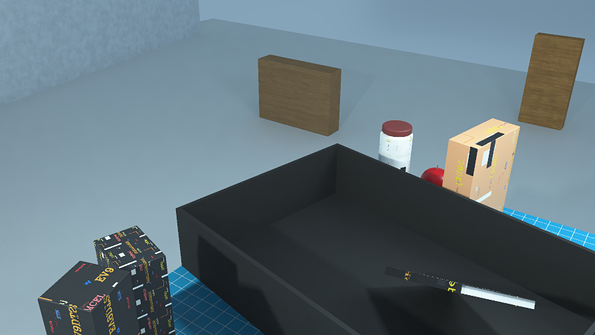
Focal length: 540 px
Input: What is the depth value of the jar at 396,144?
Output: Estimated at 1.187 m.
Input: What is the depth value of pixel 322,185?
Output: Estimated at 1.169 m.
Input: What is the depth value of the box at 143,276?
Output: Estimated at 0.716 m.
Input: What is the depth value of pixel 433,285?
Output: Estimated at 0.755 m.
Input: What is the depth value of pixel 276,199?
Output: Estimated at 1.082 m.
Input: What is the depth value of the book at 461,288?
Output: Estimated at 0.706 m.
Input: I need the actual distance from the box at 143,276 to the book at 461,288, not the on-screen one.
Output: About 0.416 m.
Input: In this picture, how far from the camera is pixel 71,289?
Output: Roughly 0.609 m.
